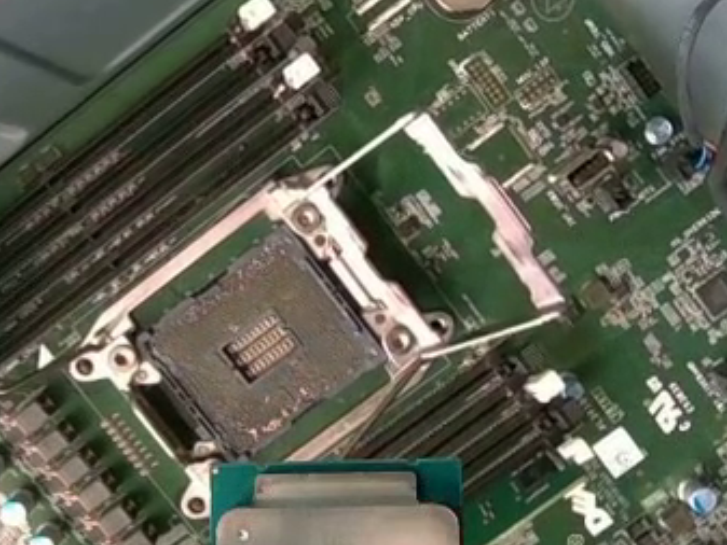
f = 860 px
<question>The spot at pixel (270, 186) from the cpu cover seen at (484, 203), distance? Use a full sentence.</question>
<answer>Between the spot at pixel (270, 186) and the cpu cover seen at (484, 203), the distance is 6.4 centimeters.</answer>
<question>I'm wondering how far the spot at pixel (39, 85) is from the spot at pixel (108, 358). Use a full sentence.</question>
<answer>The real-world distance between the spot at pixel (108, 358) and the spot at pixel (39, 85) is approximately 8.5 centimeters.</answer>
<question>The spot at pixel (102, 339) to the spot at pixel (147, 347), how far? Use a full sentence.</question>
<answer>The real-world distance between the spot at pixel (102, 339) and the spot at pixel (147, 347) is approximately 1.4 centimeters.</answer>
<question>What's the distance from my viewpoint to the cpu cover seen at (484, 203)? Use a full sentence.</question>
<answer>The cpu cover seen at (484, 203) has a depth from the camera of 26.0 centimeters.</answer>
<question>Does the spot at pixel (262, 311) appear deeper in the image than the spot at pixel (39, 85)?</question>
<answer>yes</answer>
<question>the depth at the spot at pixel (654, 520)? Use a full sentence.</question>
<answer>The spot at pixel (654, 520) sits 27.7 centimeters from the camera.</answer>
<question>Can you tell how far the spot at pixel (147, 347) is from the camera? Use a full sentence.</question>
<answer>In camera coordinates, the spot at pixel (147, 347) has a depth of 25.6 centimeters.</answer>
